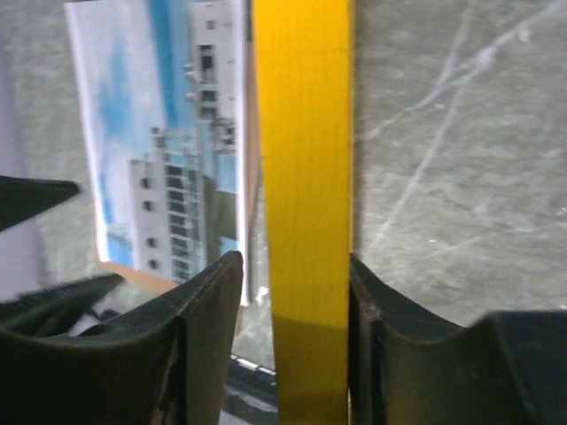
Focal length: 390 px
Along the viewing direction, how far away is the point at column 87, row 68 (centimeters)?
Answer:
Approx. 56.8 centimeters.
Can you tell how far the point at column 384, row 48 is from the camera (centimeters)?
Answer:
Approx. 36.6 centimeters.
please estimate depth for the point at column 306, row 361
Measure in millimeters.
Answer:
Approx. 106 millimeters.
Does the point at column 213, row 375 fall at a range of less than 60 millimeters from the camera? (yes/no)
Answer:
No.
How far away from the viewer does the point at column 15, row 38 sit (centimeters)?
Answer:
Approx. 63.4 centimeters.
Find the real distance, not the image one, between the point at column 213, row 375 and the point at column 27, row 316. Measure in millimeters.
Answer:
Approx. 172 millimeters.
